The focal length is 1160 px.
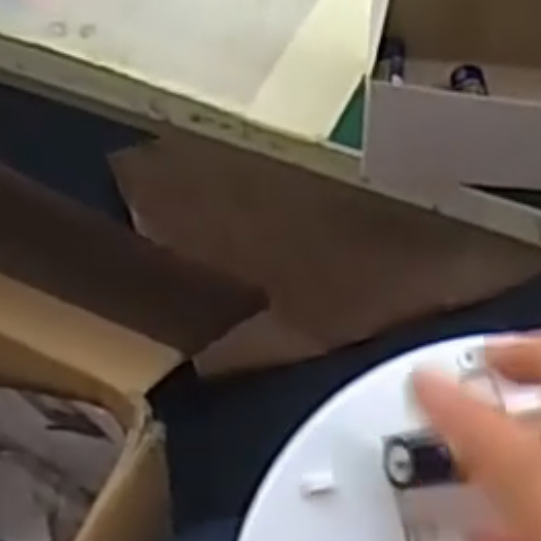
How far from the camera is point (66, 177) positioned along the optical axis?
4.400 ft

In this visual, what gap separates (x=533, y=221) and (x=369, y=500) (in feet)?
0.61

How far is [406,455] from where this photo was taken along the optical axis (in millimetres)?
282

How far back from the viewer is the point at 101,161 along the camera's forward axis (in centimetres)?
136.0

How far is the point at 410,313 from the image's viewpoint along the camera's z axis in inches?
51.03

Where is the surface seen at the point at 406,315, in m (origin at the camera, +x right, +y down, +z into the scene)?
(0.152, 0.051, 1.297)

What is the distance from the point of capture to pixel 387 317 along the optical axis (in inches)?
51.55

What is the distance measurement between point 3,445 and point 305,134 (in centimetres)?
33.3

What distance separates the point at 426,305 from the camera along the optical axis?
1.30 m

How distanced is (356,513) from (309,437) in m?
0.02

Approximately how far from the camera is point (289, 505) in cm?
28.3

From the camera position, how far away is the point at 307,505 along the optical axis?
284mm

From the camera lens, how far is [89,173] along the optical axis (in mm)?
1354

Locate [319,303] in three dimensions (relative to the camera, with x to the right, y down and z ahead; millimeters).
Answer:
(57, 38, 1332)

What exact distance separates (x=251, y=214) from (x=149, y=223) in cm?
12.6

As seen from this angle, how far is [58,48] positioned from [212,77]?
2.52 inches

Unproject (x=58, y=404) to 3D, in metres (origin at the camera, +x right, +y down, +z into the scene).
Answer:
(-0.106, 0.067, 0.581)
